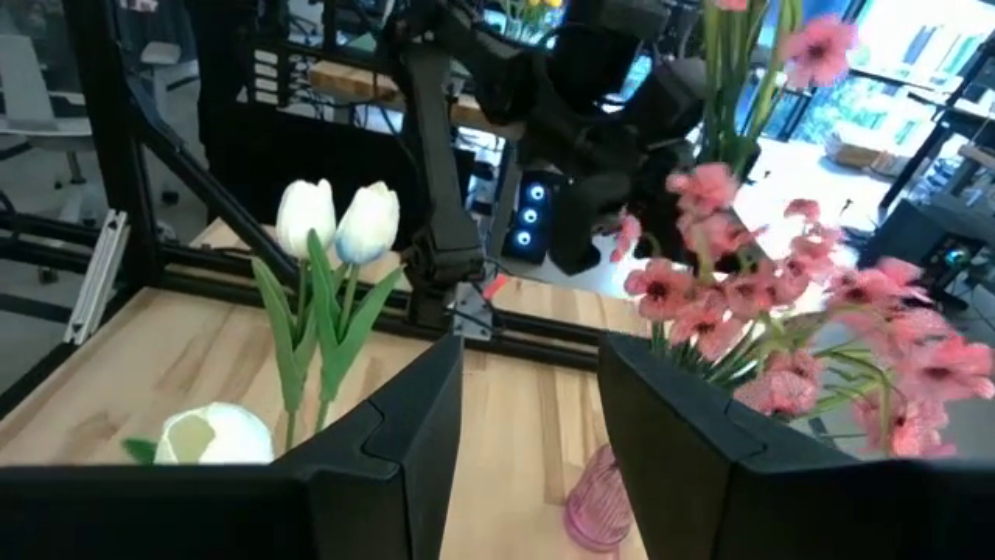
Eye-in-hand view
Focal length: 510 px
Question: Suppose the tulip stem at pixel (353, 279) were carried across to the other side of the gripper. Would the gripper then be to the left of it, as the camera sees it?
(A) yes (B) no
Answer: (A)

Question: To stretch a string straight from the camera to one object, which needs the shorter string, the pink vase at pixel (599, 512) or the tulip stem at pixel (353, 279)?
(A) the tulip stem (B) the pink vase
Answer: (A)

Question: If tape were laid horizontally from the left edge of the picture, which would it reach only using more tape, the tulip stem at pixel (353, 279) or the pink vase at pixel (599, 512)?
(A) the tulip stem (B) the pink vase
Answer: (B)

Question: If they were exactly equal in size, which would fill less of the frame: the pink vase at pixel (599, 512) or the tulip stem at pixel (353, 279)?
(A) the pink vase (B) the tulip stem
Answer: (A)

